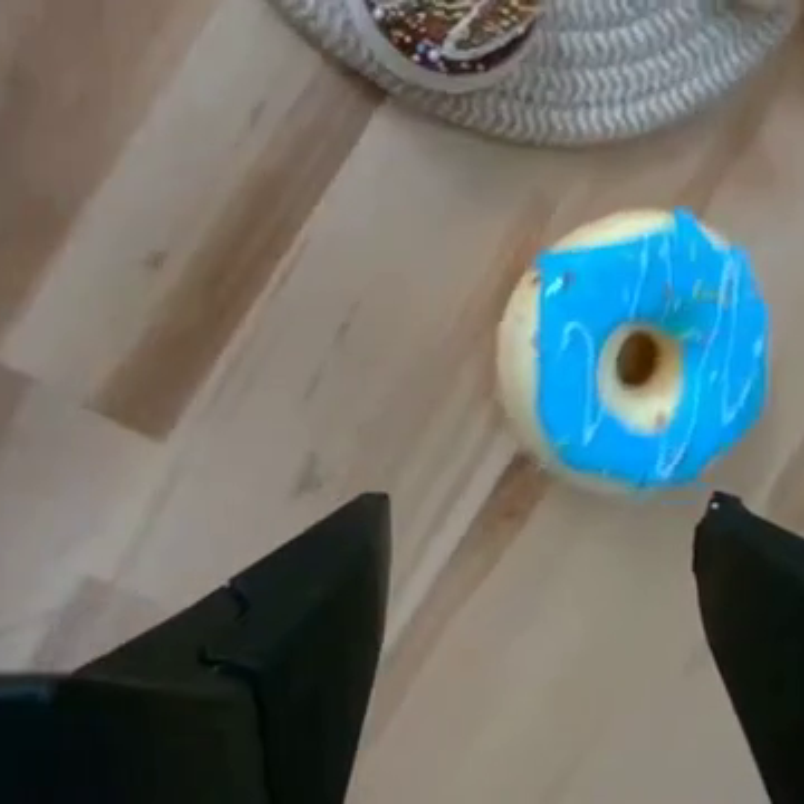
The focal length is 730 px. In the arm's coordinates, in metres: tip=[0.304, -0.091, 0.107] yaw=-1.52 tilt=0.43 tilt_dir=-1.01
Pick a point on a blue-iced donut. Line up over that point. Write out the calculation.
Blue-iced donut: at (635, 349)
Going straight down, the gripper lands at: (373, 415)
Error right in the picture ≈ 0.075 m
Error up in the picture ≈ 0.020 m
Picture right, in the arm's axes = (cos(yaw), sin(yaw)) = (cos(-1.52), sin(-1.52)) = (0.051, -0.999)
Picture up, in the arm's axes = (-sin(yaw), cos(yaw)) = (0.999, 0.051)
Move = error right × picture right + error up × picture up = 0.075 × (0.051, -0.999) + 0.020 × (0.999, 0.051) = (0.024, -0.074) m
Target = tip + move = (0.304, -0.091) + (0.024, -0.074) = (0.328, -0.165) m
Length of the move = √(0.024² + (-0.074)²) = 0.078 m
Lined up before moving (within 0.02 m)? 0.078 ≥ 0.02, so no
